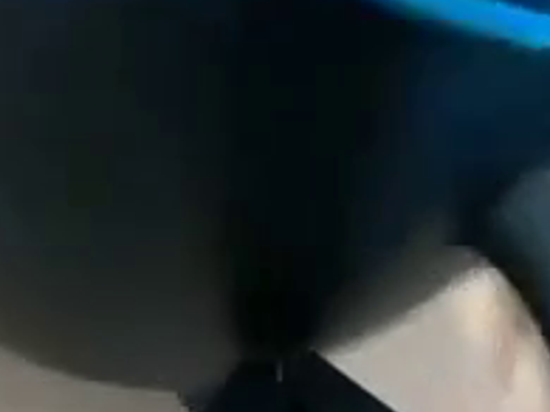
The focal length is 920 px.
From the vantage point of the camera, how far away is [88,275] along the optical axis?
0.10m

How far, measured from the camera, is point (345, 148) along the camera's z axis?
0.272ft

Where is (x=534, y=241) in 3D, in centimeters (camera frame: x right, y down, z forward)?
(2.5, 0.4, 9.4)

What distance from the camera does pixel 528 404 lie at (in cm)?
38.2

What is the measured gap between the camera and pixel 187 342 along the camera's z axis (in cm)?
10.7

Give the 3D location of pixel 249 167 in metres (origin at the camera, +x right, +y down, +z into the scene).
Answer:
(-0.003, -0.003, 0.084)

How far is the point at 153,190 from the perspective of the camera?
0.09 m

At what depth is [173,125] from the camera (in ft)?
0.27

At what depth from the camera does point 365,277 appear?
99 mm

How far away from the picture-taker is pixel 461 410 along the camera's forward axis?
363mm

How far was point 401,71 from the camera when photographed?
7.6 centimetres
